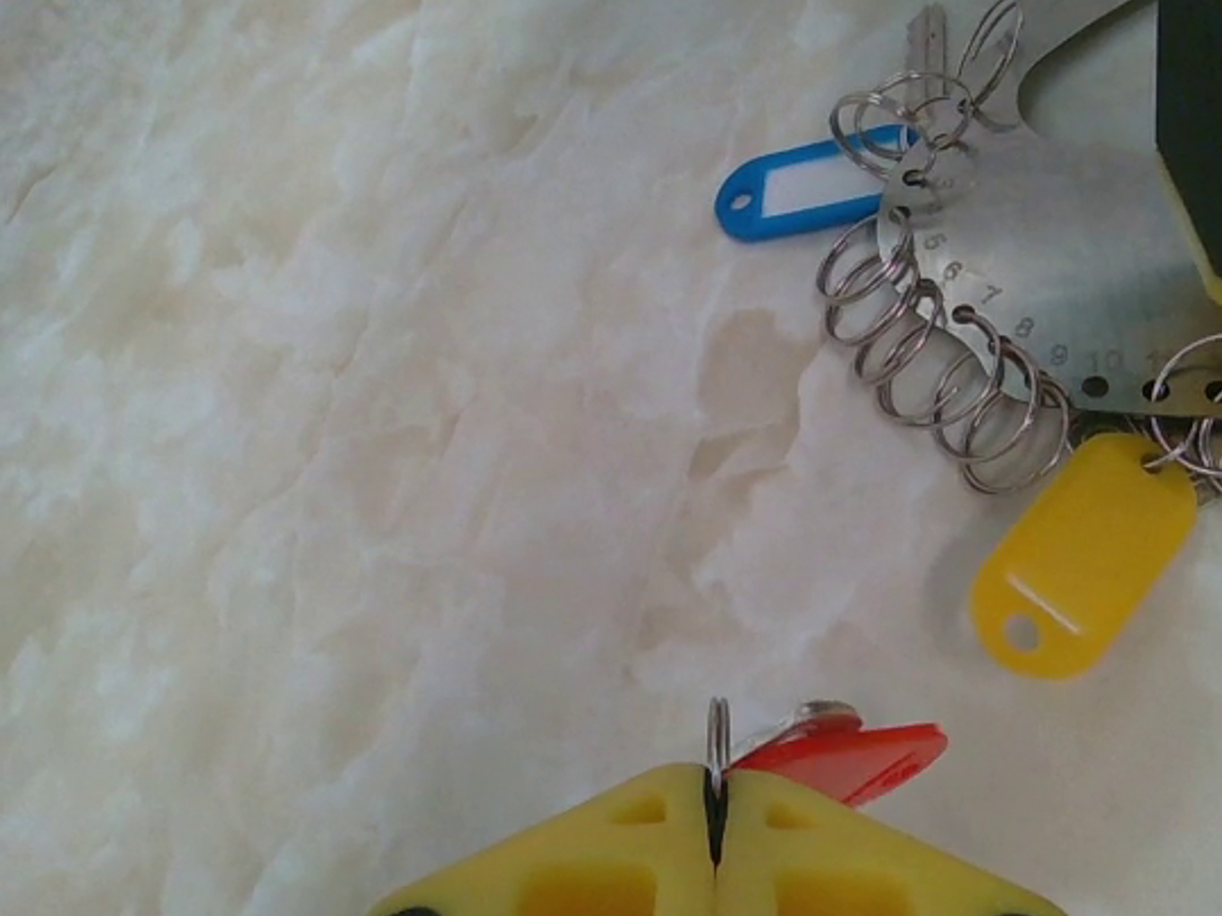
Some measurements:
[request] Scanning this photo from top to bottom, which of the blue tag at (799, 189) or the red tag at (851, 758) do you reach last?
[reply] The red tag
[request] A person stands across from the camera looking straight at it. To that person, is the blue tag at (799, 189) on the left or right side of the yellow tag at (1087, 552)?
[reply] Right
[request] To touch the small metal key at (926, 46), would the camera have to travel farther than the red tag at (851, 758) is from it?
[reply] Yes
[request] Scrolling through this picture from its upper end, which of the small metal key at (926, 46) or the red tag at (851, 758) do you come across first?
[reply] The small metal key
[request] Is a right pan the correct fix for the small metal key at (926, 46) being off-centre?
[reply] Yes
